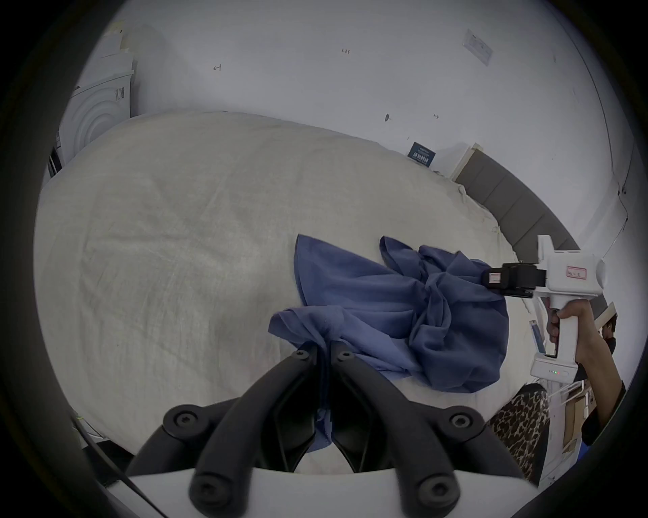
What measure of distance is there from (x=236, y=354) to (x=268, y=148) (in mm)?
488

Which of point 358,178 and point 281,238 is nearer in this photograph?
point 281,238

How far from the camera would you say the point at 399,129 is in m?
0.877

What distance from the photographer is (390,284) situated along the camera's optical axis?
23.2cm

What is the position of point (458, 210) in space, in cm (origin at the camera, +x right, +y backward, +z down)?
(50.9, -60.1, -18.6)

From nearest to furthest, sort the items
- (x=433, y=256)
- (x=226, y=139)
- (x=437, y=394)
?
1. (x=437, y=394)
2. (x=433, y=256)
3. (x=226, y=139)

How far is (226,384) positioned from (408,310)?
0.219 m

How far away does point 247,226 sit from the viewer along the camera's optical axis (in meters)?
0.256

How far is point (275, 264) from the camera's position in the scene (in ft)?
0.765

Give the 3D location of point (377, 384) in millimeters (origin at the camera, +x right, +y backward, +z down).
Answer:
(22, -65, 51)

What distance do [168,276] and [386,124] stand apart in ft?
3.817

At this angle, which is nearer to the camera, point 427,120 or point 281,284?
point 281,284

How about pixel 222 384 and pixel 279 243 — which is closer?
pixel 222 384

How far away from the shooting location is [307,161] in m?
0.446

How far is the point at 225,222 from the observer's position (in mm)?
249

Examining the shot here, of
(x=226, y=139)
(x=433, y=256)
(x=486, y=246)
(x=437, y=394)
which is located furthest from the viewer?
(x=486, y=246)

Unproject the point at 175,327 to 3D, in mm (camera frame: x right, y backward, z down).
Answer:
(-150, -147, 68)

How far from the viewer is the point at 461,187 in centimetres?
83.1

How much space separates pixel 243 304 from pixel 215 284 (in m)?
0.041

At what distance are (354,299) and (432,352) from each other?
115 millimetres

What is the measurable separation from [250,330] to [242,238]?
0.410 feet

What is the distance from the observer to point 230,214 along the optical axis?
0.851 feet

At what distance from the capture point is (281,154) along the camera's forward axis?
16.94 inches
